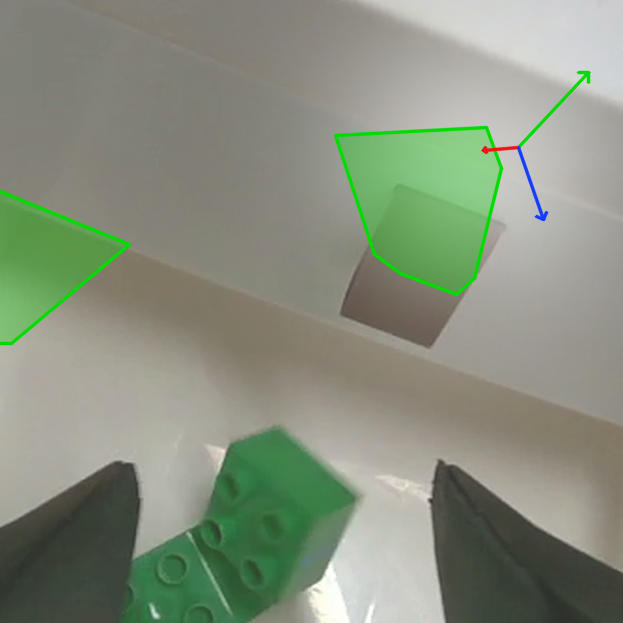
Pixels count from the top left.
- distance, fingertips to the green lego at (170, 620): 7.9 cm
